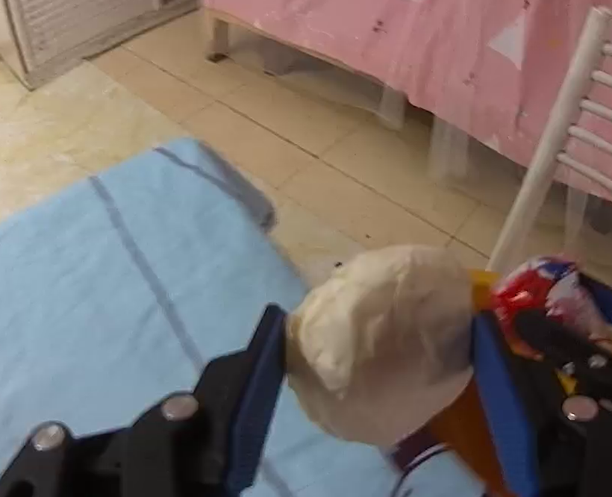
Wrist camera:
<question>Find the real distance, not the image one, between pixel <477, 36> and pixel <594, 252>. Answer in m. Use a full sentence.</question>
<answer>The real-world distance between pixel <477, 36> and pixel <594, 252> is approximately 0.73 m.</answer>
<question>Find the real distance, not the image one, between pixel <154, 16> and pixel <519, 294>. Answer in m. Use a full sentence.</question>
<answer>The real-world distance between pixel <154, 16> and pixel <519, 294> is approximately 2.37 m.</answer>
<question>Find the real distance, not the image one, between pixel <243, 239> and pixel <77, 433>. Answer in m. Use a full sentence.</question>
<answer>The real-world distance between pixel <243, 239> and pixel <77, 433> is approximately 0.15 m.</answer>
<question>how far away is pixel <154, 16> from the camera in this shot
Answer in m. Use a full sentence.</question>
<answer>From the look of it, pixel <154, 16> is 2.04 m from the camera.</answer>
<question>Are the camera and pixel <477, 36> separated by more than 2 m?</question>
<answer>No</answer>
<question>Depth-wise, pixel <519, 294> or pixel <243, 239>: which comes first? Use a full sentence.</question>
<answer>Looking at pixel <519, 294> and pixel <243, 239>, the camera sits closer to pixel <519, 294>.</answer>
